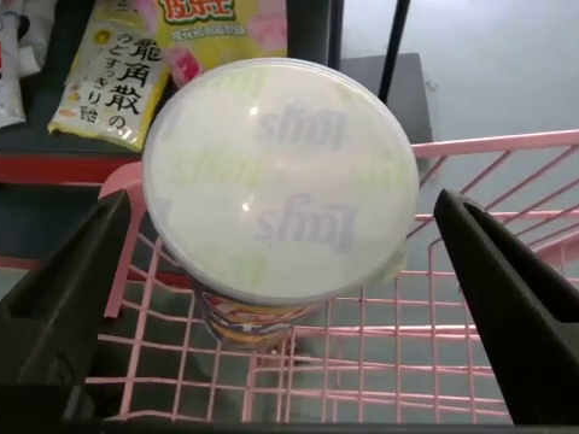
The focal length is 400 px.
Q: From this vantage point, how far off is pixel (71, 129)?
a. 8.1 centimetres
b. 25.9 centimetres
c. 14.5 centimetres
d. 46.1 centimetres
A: d
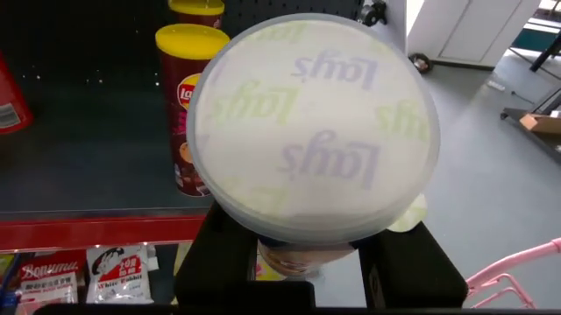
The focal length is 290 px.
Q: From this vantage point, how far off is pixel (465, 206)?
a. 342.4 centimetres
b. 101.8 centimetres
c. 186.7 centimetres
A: c
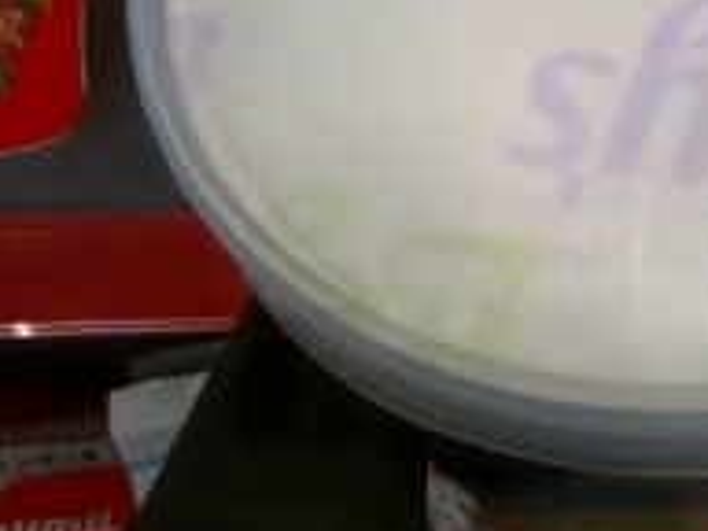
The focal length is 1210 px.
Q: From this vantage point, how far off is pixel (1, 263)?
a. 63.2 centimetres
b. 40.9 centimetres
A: b
